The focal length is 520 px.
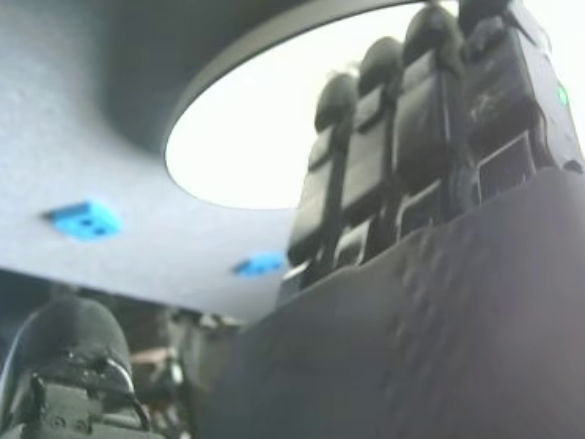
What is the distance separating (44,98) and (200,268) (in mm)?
328

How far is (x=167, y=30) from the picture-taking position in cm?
19.1

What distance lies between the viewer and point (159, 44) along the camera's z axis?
0.199 metres

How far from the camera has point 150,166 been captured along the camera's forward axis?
0.293m

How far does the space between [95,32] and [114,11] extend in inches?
0.48

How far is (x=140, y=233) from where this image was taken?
0.389 metres

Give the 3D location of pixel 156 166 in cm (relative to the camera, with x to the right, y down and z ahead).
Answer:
(-7.5, -3.0, 29.5)

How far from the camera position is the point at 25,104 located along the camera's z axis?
214 mm

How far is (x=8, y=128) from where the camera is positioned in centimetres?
22.7

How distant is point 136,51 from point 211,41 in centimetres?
2.8

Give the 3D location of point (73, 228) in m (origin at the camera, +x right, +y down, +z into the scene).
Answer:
(-0.134, 0.005, 0.331)

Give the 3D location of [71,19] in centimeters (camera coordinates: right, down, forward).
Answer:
(-7.4, -6.7, 17.6)

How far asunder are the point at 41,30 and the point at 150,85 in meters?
0.051

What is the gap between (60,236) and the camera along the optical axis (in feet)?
1.168

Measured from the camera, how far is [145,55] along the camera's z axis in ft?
0.664

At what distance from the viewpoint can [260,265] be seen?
563 millimetres
